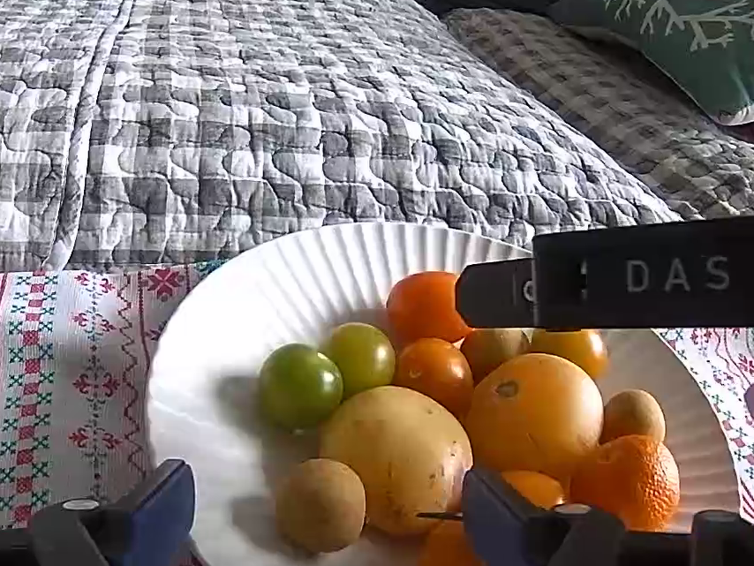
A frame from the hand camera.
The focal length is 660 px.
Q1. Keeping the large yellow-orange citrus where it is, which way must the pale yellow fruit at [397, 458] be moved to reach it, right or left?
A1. Right

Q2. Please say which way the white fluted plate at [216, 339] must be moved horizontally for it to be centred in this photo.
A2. Right

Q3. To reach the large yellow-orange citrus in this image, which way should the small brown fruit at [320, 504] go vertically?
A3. Up

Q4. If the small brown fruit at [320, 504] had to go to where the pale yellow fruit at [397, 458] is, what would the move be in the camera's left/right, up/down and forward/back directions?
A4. Right by 0.9in / up by 0.4in / forward by 0.6in

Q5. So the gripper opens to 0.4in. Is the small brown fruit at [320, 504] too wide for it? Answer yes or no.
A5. Yes

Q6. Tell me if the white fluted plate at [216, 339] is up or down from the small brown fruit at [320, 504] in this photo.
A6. Up

